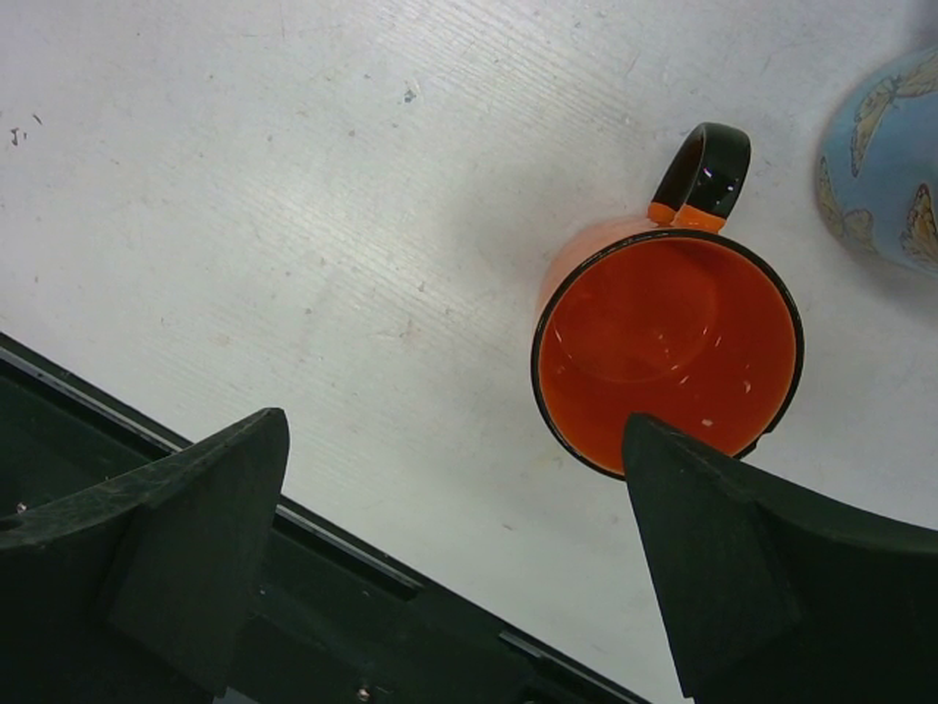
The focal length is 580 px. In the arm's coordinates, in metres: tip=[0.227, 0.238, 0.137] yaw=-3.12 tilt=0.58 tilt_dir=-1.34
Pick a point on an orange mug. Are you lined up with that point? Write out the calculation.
Orange mug: pixel (667, 352)
Where the gripper would land: (497, 305)
Gap right in the picture ≈ 0.081 m
Gap up in the picture ≈ -0.019 m
Picture right, in the arm's axes = (cos(yaw), sin(yaw)) = (cos(-3.12), sin(-3.12)) = (-1.000, -0.022)
Picture up, in the arm's axes = (-sin(yaw), cos(yaw)) = (0.022, -1.000)
Move = gap right · picture right + gap up · picture up = 0.081 · (-1.000, -0.022) + (-0.019) · (0.022, -1.000) = (-0.081, 0.017) m
Goal = tip + move = (0.227, 0.238) + (-0.081, 0.017) = (0.146, 0.255) m
Distance to move = √((-0.081)² + 0.017²) = 0.083 m
Lined up (within 0.02 m)? 0.083 ≥ 0.02, so no
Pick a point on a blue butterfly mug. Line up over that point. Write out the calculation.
Blue butterfly mug: pixel (887, 176)
Where the gripper would land: (497, 305)
Gap right in the picture ≈ 0.131 m
Gap up in the picture ≈ 0.061 m
Picture right, in the arm's axes = (cos(yaw), sin(yaw)) = (cos(-3.12), sin(-3.12)) = (-1.000, -0.022)
Picture up, in the arm's axes = (-sin(yaw), cos(yaw)) = (0.022, -1.000)
Move = gap right · picture right + gap up · picture up = 0.131 · (-1.000, -0.022) + 0.061 · (0.022, -1.000) = (-0.130, -0.064) m
Goal = tip + move = (0.227, 0.238) + (-0.130, -0.064) = (0.097, 0.174) m
Distance to move = √((-0.130)² + (-0.064)²) = 0.145 m
Lined up to begin with (within 0.02 m)? 0.145 ≥ 0.02, so no
